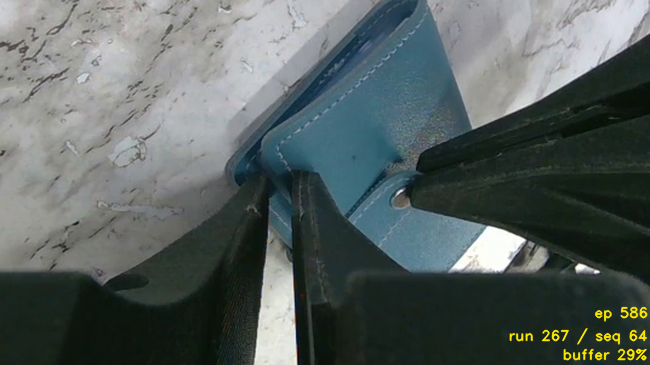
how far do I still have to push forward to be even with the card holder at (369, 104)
About 1.7 cm

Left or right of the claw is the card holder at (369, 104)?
Right

